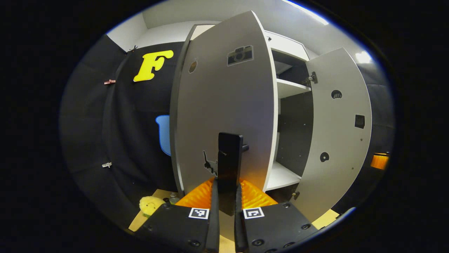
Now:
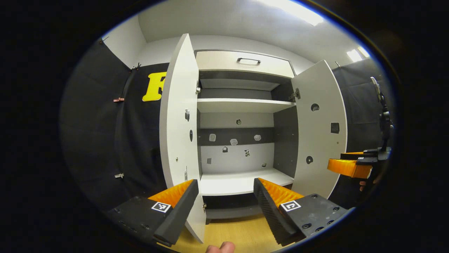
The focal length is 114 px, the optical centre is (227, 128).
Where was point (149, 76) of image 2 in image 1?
[144, 56]
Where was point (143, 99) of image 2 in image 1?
[135, 79]
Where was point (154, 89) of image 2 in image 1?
[147, 69]
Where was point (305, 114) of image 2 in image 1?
[323, 101]
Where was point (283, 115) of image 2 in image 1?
[293, 101]
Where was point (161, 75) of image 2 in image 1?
[157, 55]
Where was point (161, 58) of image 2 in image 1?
[159, 40]
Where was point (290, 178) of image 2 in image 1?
[297, 176]
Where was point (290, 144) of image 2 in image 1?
[300, 136]
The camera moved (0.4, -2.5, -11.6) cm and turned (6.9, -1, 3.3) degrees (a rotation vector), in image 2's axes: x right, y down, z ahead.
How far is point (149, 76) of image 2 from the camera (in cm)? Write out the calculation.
In image 1: (144, 56)
Lens distortion: too large to triangulate
Depth ≈ 71.5 cm
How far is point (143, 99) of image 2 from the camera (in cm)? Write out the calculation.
In image 1: (135, 79)
Lens distortion: too large to triangulate
Depth ≈ 70.4 cm
